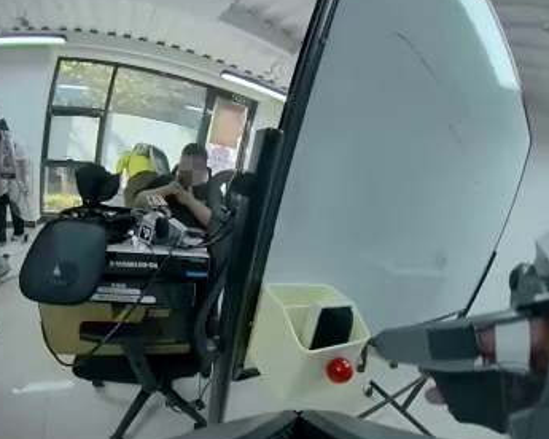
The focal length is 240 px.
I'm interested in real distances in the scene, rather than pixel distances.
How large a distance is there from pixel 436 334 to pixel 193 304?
791mm

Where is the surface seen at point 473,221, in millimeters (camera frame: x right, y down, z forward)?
(553, -23, 565)

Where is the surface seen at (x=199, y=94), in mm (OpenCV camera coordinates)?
(-1153, -1991, 3698)

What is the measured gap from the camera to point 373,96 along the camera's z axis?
0.295m

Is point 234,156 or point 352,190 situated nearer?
point 352,190

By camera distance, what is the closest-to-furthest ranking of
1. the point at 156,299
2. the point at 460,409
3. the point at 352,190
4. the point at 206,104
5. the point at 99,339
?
1. the point at 460,409
2. the point at 352,190
3. the point at 99,339
4. the point at 156,299
5. the point at 206,104

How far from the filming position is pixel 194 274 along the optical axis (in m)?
0.758

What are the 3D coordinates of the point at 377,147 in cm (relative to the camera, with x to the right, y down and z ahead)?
(13.9, -10.4, 32.0)

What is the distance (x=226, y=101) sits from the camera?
3.889 meters

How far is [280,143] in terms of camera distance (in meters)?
0.247

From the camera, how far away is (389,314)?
18.16 inches

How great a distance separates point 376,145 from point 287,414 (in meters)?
0.330

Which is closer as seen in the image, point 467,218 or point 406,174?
point 406,174

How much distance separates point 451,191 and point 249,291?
0.464 m

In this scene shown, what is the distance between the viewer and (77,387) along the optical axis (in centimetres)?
82.1

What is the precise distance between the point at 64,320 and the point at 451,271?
1.184 metres

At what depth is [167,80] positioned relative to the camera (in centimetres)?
343.8

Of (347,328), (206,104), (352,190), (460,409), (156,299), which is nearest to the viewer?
(460,409)

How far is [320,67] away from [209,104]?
4.066m

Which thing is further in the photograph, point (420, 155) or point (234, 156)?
point (234, 156)

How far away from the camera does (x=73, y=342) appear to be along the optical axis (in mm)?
592

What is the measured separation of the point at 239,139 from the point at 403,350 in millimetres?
4285

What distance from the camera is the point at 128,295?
662 millimetres
